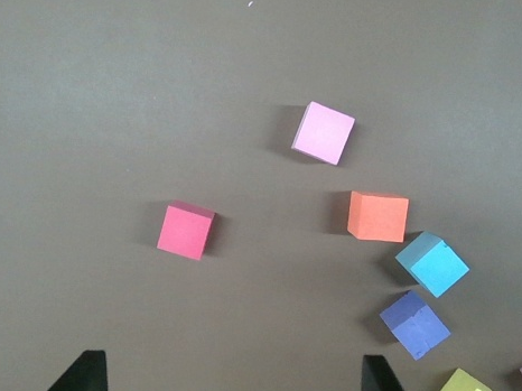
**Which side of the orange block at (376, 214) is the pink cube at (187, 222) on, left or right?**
Left.

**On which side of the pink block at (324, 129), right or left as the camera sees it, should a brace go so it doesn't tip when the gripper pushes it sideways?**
Right.

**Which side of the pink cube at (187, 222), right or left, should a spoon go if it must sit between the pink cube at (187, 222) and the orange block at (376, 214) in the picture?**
Right.

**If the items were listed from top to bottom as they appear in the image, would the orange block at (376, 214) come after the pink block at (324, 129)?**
Yes.

